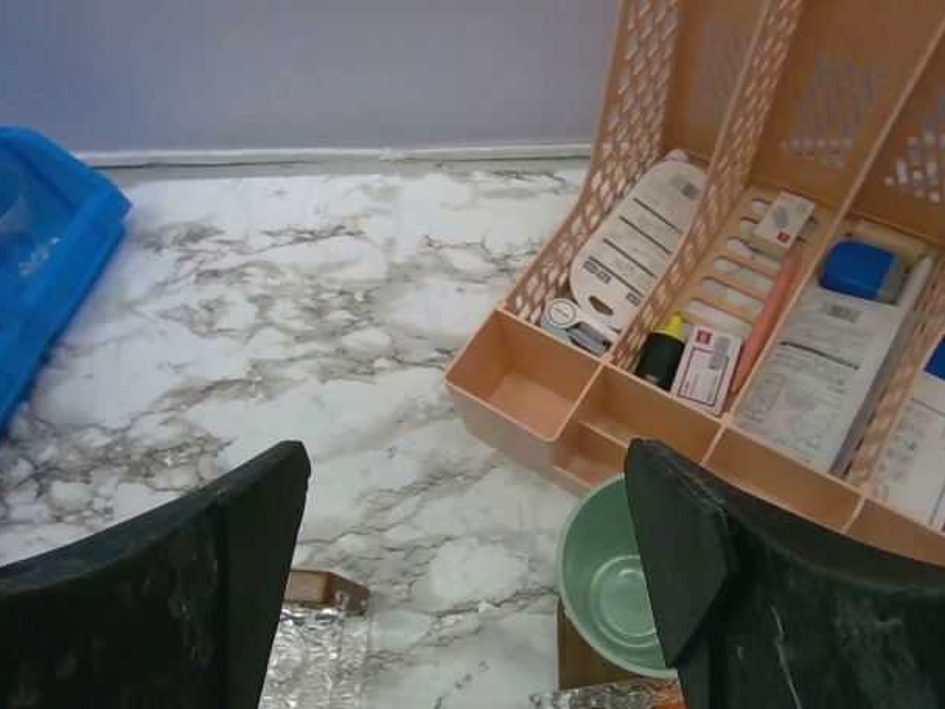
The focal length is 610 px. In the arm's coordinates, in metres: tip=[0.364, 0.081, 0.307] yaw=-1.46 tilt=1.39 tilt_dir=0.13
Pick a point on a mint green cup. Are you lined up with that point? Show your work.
Mint green cup: at (603, 583)
Going straight down, the gripper lands at: (538, 618)
Offset right in the picture ≈ 0.043 m
Offset up in the picture ≈ 0.015 m
Picture right, in the arm's axes = (cos(yaw), sin(yaw)) = (cos(-1.46), sin(-1.46)) = (0.111, -0.994)
Picture up, in the arm's axes = (-sin(yaw), cos(yaw)) = (0.994, 0.111)
Move = offset right × picture right + offset up × picture up = 0.043 × (0.111, -0.994) + 0.015 × (0.994, 0.111) = (0.020, -0.041) m
Goal = tip + move = (0.364, 0.081) + (0.020, -0.041) = (0.384, 0.040) m
Distance to move = √(0.020² + (-0.041)²) = 0.046 m
Lined up (within 0.02 m)? 0.046 ≥ 0.02, so no
